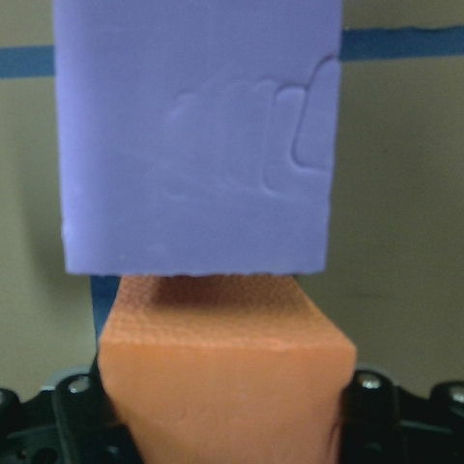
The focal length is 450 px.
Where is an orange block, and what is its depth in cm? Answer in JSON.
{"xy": [223, 376], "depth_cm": 10.2}
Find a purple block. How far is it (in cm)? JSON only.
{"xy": [194, 135], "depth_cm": 9.6}
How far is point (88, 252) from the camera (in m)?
0.100
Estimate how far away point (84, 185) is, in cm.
9.8
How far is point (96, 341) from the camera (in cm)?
16.9
